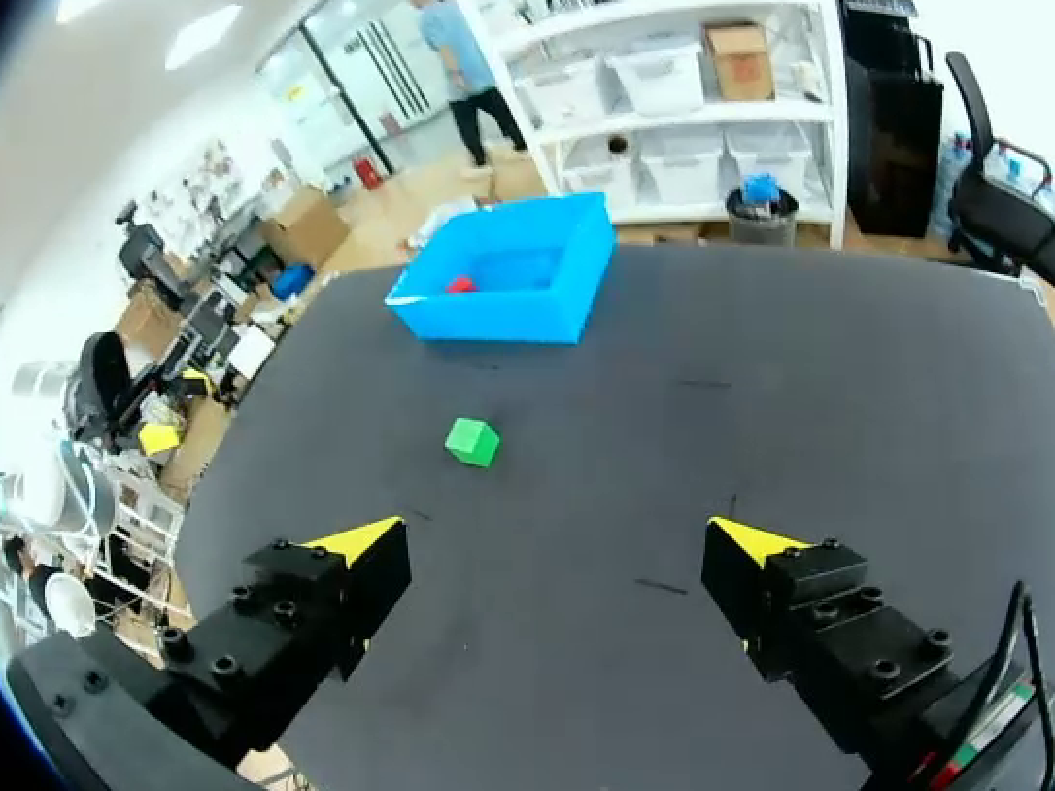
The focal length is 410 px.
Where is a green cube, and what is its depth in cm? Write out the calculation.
Pixel: (475, 442)
Edges: (449, 430), (496, 453)
Size in the image = √((496 - 449)² + (453 - 430)²) = 52 px
Real size ≈ 4.4 cm
Depth = focal length · real size / size in the image = 410 · 4.4 / 52 = 34.7 cm
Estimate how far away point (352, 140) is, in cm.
338.7
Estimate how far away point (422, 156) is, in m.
3.510
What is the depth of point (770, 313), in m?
0.333
